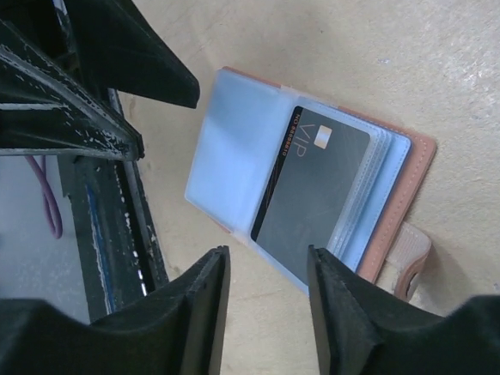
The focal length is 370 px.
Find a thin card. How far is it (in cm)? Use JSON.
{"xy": [324, 148], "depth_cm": 19.5}
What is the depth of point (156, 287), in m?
0.324
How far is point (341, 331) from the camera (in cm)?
8.2
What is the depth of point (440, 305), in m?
0.166
